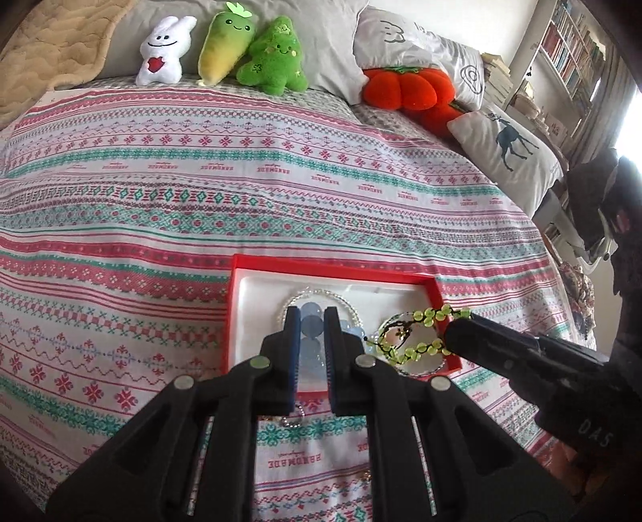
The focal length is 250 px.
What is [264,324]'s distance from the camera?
159 millimetres

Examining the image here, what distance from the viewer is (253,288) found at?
0.171 meters

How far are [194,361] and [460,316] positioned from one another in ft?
0.589

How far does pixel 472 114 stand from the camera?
0.592m

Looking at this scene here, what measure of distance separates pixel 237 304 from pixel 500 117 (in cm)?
98.2

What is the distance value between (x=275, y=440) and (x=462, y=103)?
1.176m

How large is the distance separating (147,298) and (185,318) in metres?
0.039

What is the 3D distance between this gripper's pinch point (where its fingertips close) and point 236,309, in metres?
0.055

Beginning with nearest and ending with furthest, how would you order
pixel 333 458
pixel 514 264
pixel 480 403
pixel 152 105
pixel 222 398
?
pixel 222 398
pixel 333 458
pixel 480 403
pixel 152 105
pixel 514 264

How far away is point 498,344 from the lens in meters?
0.080

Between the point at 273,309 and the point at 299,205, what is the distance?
148 mm

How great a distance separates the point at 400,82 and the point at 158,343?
2.703 feet

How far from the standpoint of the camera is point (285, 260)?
0.570 feet

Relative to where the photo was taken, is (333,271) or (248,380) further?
(333,271)

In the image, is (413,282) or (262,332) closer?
(262,332)

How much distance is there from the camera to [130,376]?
126 mm

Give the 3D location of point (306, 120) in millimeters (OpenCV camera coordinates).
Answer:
(-6, -212, 354)

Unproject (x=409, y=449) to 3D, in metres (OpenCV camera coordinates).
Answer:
(0.024, 0.047, 0.041)

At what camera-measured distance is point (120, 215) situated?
18.3 cm

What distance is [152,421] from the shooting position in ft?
0.155

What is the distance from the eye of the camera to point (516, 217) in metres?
0.383

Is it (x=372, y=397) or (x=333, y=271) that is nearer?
(x=372, y=397)

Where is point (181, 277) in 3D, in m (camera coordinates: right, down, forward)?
(-0.111, 0.021, 0.192)

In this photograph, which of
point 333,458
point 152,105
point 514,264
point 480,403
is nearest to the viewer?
point 333,458

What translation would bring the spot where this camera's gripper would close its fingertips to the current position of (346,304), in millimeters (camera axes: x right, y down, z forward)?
(28, 5, 59)

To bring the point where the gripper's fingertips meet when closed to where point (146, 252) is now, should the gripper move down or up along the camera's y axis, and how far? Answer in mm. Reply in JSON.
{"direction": "up", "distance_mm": 36}

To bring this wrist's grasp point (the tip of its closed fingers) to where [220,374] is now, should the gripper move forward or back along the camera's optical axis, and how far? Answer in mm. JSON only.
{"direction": "forward", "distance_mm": 31}
